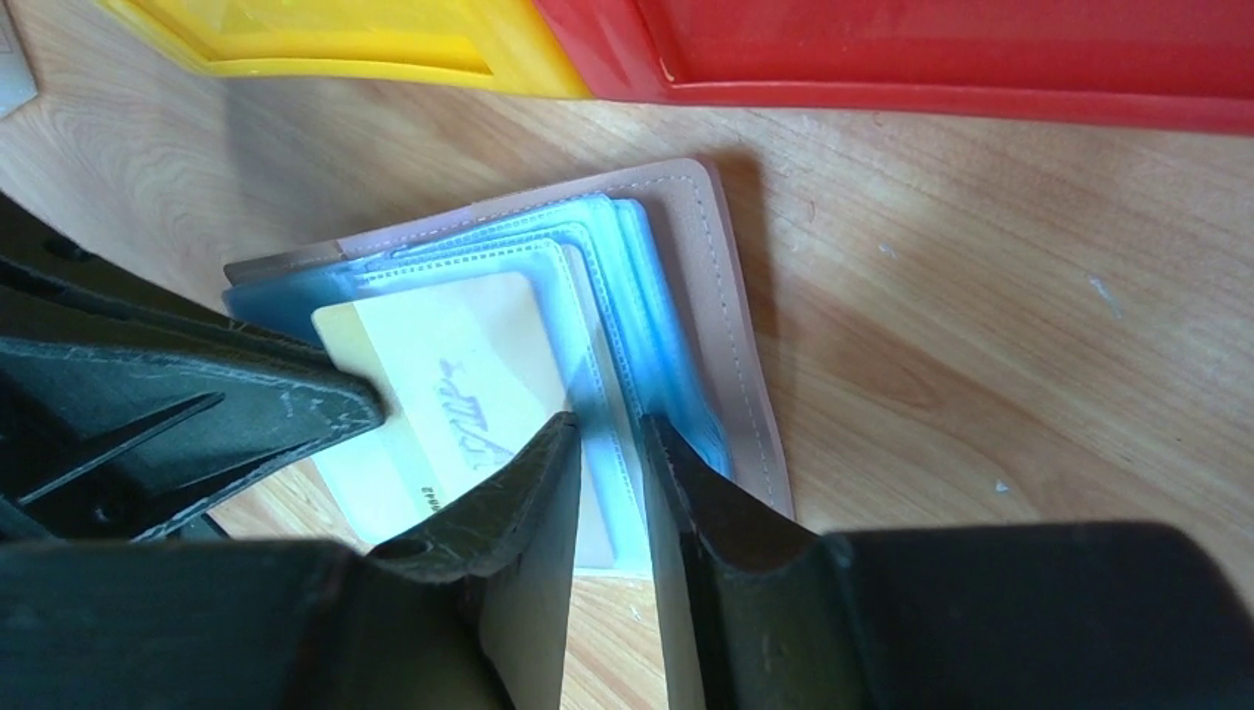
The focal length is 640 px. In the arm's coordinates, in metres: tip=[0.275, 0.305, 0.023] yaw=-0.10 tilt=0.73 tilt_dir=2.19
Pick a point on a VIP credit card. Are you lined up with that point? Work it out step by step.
VIP credit card: at (445, 343)
Spot straight below the gripper: (595, 428)
Error right in the image ≈ -0.032 m
Error up in the image ≈ 0.019 m
Image right, in the arm's axes = (cos(yaw), sin(yaw)) = (cos(-0.10), sin(-0.10)) = (0.995, -0.100)
Image up, in the arm's axes = (-sin(yaw), cos(yaw)) = (0.100, 0.995)
Move = error right × image right + error up × image up = -0.032 × (0.995, -0.100) + 0.019 × (0.100, 0.995) = (-0.030, 0.022) m
Target = tip + move = (0.275, 0.305) + (-0.030, 0.022) = (0.245, 0.327) m
Length of the move = √((-0.030)² + 0.022²) = 0.037 m
Lined up (within 0.02 m)? 0.037 ≥ 0.02, so no
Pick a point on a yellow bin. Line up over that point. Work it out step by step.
Yellow bin: at (463, 43)
Spot straight below the gripper: (595, 428)
Error right in the image ≈ -0.008 m
Error up in the image ≈ 0.081 m
Image right, in the arm's axes = (cos(yaw), sin(yaw)) = (cos(-0.10), sin(-0.10)) = (0.995, -0.100)
Image up, in the arm's axes = (-sin(yaw), cos(yaw)) = (0.100, 0.995)
Move = error right × image right + error up × image up = -0.008 × (0.995, -0.100) + 0.081 × (0.100, 0.995) = (0.000, 0.081) m
Target = tip + move = (0.275, 0.305) + (0.000, 0.081) = (0.275, 0.386) m
Length of the move = √(0.000² + 0.081²) = 0.081 m
Lined up already (within 0.02 m)? 0.081 ≥ 0.02, so no
